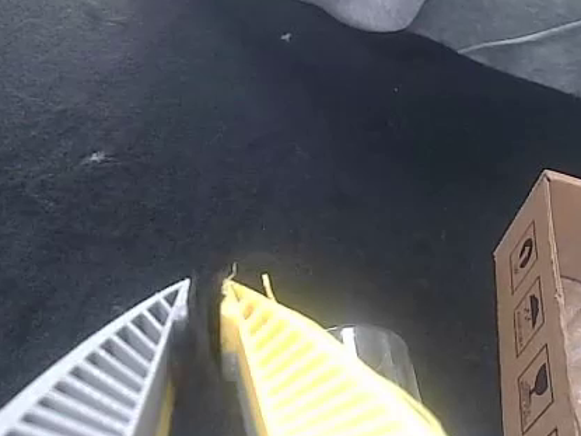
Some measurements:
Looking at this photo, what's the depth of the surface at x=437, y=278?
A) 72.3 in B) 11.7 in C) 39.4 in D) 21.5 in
B
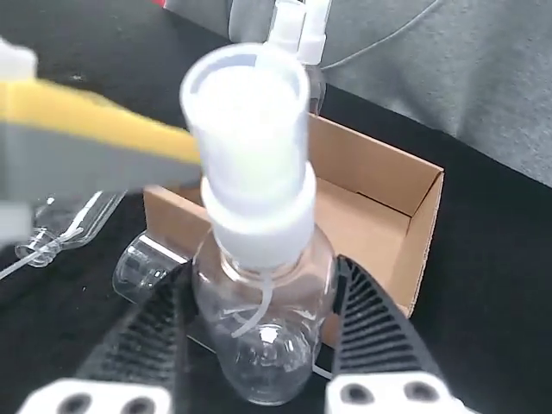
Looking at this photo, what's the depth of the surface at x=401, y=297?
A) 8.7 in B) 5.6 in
A
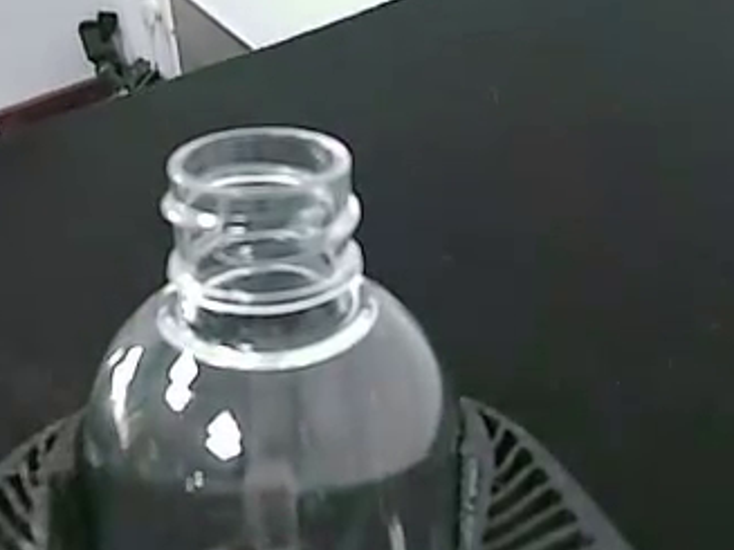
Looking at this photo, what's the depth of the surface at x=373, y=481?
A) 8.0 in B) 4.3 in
B
